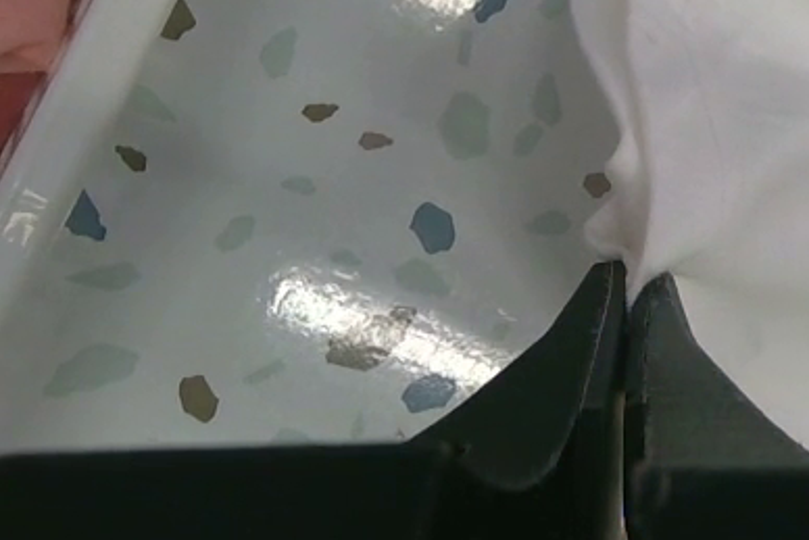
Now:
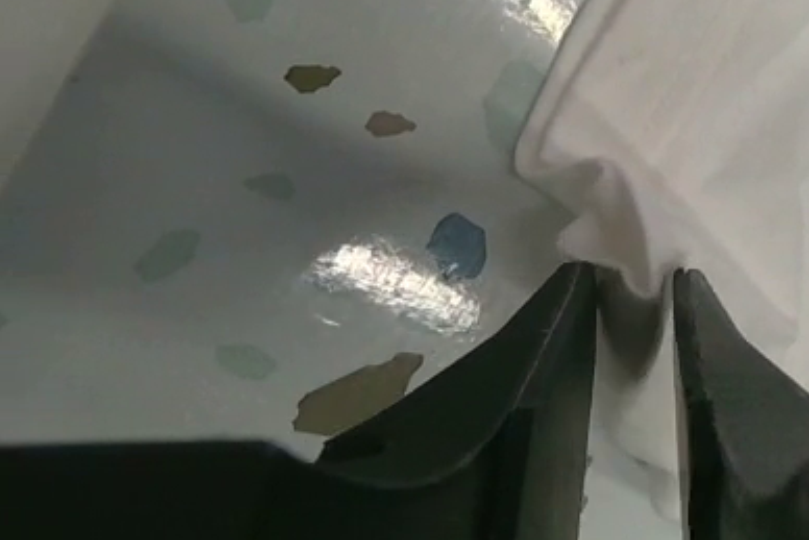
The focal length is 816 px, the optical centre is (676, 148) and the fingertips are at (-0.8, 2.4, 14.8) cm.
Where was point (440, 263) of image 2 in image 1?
[421, 239]
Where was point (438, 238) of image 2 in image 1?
[417, 221]
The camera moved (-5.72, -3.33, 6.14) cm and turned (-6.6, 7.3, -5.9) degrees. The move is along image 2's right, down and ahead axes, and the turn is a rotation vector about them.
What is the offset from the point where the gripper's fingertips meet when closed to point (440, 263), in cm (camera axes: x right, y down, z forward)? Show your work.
Match in image 1: (421, 239)
Lens distortion: small
Corrected for the turn = (421, 239) rotated by (6.6, -7.3, 5.9) degrees = (299, 113)
Disparity in y = 113 - 263 = -150 px
Pixels from centre = 113 - 148 = -35 px
Depth = (focal length × move down - pixels from centre × move ahead) / disparity = (816 × (-3.33) - (-35) × 6.14) / (-150) = (-2717.28 - (-214.9)) / (-150) = -2502.38 / (-150) = 16.7 cm
Right of the camera = (x - centre x) × depth / focal length = (440 - 676) × 16.7 / 816 = -4.8 cm
Down from the camera = (y - centre y) × depth / focal length = (263 - 148) × 16.7 / 816 = 2.4 cm
Offset = (right, down, depth) - fingertips = (-4.8, 2.4, 16.7) - (-0.8, 2.4, 14.8) = (-4.0, 0.0, 1.9) cm
Would closing now pinch that exact spot? maybe
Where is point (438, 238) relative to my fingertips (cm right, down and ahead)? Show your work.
Match in image 1: (417, 221)
Lens distortion: small
Corrected for the turn = (417, 221) rotated by (6.6, -7.3, 5.9) degrees = (296, 94)
Disparity in y = 94 - 238 = -144 px
Pixels from centre = 94 - 148 = -54 px
Depth = (focal length × move down - pixels from centre × move ahead) / disparity = (816 × (-3.33) - (-54) × 6.14) / (-144) = (-2717.28 - (-331.56)) / (-144) = -2385.72 / (-144) = 16.6 cm
Right of the camera = (x - centre x) × depth / focal length = (438 - 676) × 16.6 / 816 = -4.8 cm
Down from the camera = (y - centre y) × depth / focal length = (238 - 148) × 16.6 / 816 = 1.8 cm
Offset = (right, down, depth) - fingertips = (-4.8, 1.8, 16.6) - (-0.8, 2.4, 14.8) = (-4.0, -0.6, 1.8) cm
Would closing now pinch that exact spot? no
